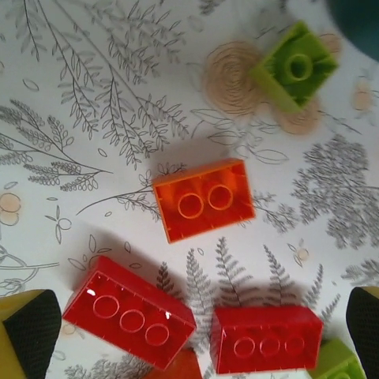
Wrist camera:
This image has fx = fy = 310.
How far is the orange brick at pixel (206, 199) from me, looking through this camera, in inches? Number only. 6.3
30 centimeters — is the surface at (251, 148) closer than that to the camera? yes
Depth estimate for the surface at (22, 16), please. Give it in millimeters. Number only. 148
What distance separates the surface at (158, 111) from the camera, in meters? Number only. 0.166
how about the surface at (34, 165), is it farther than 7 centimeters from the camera yes
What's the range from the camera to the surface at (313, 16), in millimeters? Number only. 171
